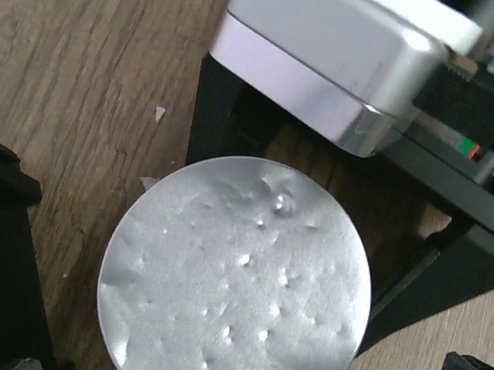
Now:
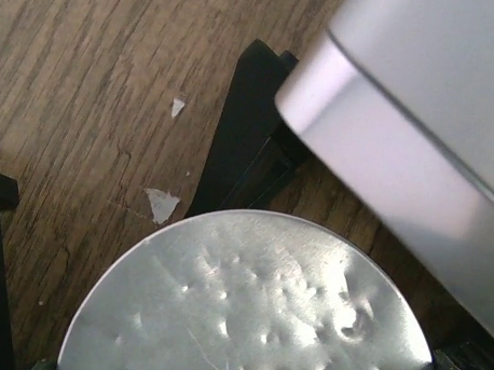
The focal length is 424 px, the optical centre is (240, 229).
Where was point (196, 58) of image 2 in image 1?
[171, 74]
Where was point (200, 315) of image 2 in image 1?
[179, 230]
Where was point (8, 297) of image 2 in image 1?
[38, 273]
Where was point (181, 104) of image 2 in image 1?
[162, 109]
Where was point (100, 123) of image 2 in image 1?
[100, 132]
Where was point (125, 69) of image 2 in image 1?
[116, 88]
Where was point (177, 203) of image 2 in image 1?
hidden
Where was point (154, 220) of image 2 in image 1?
hidden
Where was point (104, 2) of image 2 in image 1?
[95, 40]
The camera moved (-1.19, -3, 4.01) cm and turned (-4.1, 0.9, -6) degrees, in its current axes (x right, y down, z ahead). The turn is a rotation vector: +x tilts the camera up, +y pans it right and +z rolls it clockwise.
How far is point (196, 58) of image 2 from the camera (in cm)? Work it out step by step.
Match in image 1: (171, 74)
Lens distortion: small
With the camera's turn undone = (171, 74) rotated by (4.1, -0.9, 6) degrees = (181, 31)
Shift in y = 31 - 58 = -27 px
Pixels from centre = 31 - 229 = -198 px
Depth = (focal length * move down - pixels from centre * move ahead) / shift = (424 * (-3) - (-198) * 4.01) / (-27) = (-1272 - (-793.98)) / (-27) = -478.02 / (-27) = 17.7 cm
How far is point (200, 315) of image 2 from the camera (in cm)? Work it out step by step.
Match in image 1: (179, 230)
Lens distortion: small
With the camera's turn undone = (179, 230) rotated by (4.1, -0.9, 6) degrees = (174, 193)
Shift in y = 193 - 315 = -122 px
Pixels from centre = 193 - 229 = -36 px
Depth = (focal length * move down - pixels from centre * move ahead) / shift = (424 * (-3) - (-36) * 4.01) / (-122) = (-1272 - (-144.36)) / (-122) = -1127.64 / (-122) = 9.2 cm
